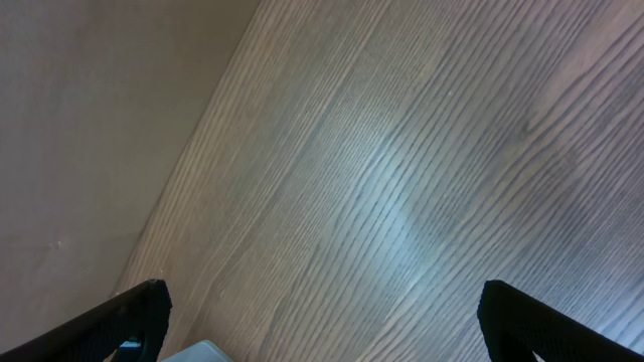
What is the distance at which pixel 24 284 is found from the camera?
407 mm

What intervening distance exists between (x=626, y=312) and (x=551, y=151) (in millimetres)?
169

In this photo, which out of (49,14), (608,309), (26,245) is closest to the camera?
(49,14)

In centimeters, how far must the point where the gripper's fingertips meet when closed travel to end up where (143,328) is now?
4.6

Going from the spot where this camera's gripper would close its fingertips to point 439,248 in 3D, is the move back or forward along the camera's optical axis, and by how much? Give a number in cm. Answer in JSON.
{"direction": "forward", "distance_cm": 27.7}

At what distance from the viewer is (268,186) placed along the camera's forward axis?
0.449 metres

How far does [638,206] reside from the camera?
310mm

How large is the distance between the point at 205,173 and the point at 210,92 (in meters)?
0.120

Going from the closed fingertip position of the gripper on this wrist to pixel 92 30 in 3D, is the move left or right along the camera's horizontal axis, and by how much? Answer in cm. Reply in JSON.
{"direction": "left", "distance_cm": 21.6}

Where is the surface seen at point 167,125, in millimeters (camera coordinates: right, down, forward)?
(-209, -75, 450)

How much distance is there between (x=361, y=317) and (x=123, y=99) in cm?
38.6

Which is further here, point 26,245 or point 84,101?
point 26,245

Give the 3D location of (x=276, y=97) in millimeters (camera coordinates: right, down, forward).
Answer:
(-58, -113, 445)

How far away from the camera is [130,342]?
0.080 m

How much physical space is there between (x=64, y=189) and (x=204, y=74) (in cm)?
22.2

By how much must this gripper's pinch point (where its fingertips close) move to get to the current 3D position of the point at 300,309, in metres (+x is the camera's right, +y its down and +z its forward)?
(-0.025, 0.137, 0.338)

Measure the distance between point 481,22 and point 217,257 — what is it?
1.485 ft

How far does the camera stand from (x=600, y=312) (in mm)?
320

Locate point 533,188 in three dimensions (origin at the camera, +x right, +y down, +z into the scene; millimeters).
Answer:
(225, 9, 340)

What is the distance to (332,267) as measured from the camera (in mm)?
417

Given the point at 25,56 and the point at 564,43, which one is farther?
the point at 564,43

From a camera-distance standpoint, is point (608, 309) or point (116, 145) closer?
point (608, 309)

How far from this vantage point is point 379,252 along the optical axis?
0.396m

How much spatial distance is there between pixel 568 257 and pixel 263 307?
0.366 meters

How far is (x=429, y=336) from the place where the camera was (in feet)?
1.234

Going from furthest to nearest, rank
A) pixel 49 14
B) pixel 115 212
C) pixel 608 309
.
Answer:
pixel 115 212, pixel 608 309, pixel 49 14

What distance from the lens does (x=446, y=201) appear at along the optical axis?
370 millimetres
